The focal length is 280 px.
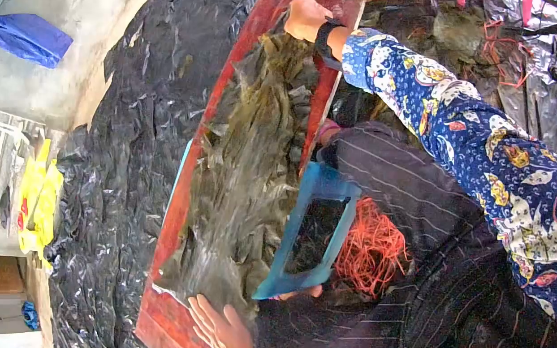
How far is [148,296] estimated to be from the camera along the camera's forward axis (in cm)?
55.1

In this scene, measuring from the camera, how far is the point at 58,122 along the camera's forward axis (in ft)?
5.420

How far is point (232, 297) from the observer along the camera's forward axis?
45.5 cm

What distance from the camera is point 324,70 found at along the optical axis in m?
0.449

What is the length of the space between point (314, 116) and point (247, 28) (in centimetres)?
27.0

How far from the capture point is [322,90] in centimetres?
45.1

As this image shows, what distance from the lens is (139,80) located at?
1.410m

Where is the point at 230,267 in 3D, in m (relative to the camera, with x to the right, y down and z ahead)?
(-0.084, 0.166, 0.463)

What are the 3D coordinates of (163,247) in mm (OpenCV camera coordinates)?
(-250, 160, 551)

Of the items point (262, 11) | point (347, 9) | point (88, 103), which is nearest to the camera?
point (347, 9)

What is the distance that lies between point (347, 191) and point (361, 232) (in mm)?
193

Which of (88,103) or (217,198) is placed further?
(88,103)

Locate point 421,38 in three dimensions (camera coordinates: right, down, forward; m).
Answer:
(0.500, -0.464, 0.778)

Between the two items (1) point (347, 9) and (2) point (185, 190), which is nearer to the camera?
(1) point (347, 9)

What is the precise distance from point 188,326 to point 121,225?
998 mm

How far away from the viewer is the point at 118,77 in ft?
5.049

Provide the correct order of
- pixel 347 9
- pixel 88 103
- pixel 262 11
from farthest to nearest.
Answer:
pixel 88 103, pixel 262 11, pixel 347 9

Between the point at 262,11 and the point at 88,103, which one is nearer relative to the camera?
the point at 262,11

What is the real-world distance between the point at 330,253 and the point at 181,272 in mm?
400

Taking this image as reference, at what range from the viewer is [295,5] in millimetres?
404

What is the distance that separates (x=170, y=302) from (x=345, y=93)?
0.790 m

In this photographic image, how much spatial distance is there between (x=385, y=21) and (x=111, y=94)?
1.666 metres

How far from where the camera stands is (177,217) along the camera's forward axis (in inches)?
21.51
